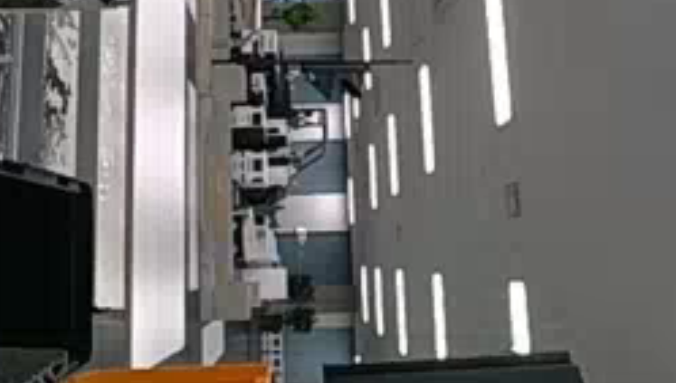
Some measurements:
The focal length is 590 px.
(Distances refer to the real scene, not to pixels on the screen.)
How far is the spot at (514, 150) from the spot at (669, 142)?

Approx. 1.74 m.

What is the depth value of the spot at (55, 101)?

Approx. 2.61 m.

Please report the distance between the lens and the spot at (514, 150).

Approx. 4.46 m.

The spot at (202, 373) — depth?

Approx. 0.56 m.

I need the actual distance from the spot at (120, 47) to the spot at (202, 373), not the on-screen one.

Approx. 3.54 m.

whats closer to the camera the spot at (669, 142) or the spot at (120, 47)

The spot at (669, 142).

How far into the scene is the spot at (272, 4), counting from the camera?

Approx. 9.44 m.

